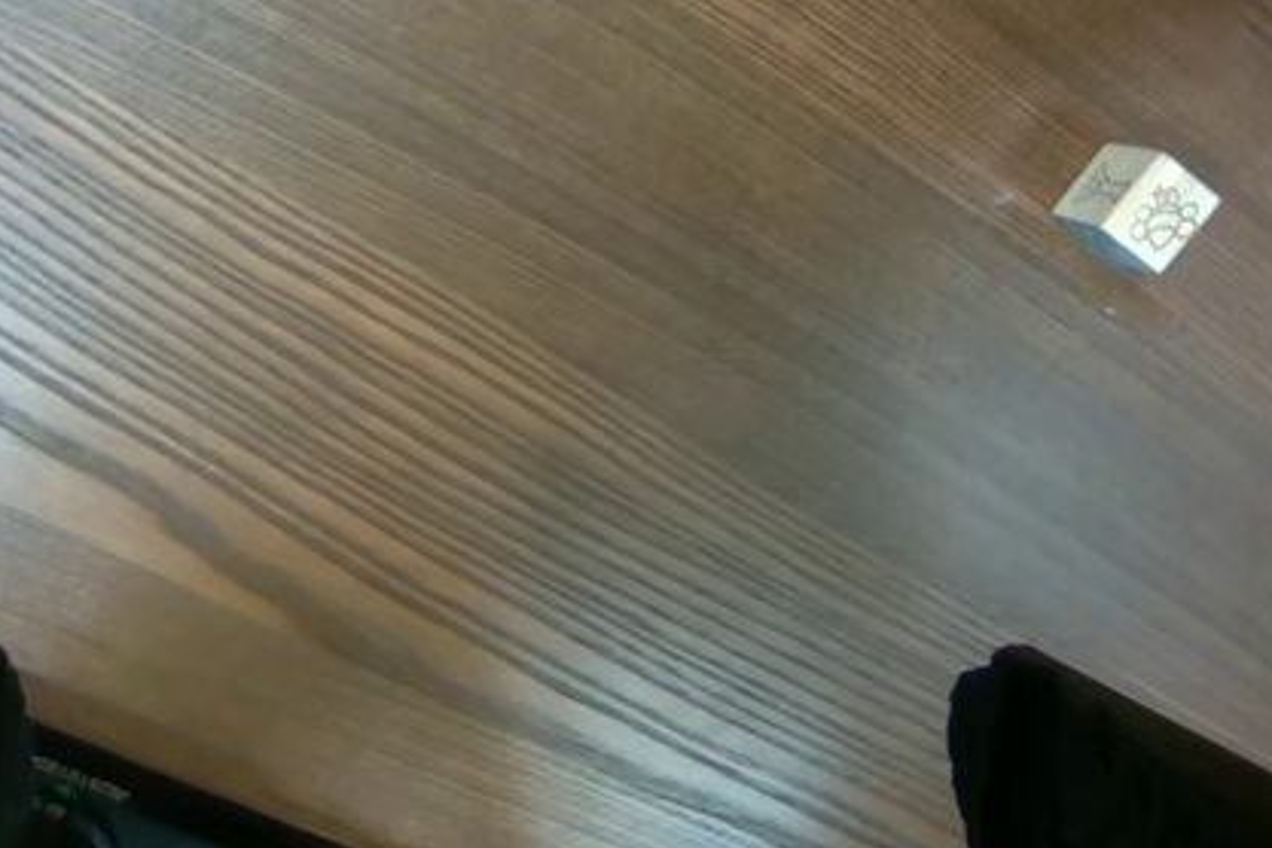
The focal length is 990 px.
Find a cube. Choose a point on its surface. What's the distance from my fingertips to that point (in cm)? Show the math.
Where the fingertips would meet: pixel (497, 701), depth ≈ 9.5 cm
Cube: pixel (1139, 205), depth ≈ 32.3 cm
Ahead = object depth - fingertip depth = 32.3 - 9.5 = 22.8 cm
Right of the fingertips ≈ 20.9 cm
Down from the fingertips ≈ -8.1 cm
Straight-line distance = √(ahead² + right² + down²) = √(22.8² + 20.9² + (-8.1)²) = 32.0 cm
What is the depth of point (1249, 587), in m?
0.408
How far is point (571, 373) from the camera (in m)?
0.357
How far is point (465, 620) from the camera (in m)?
0.384
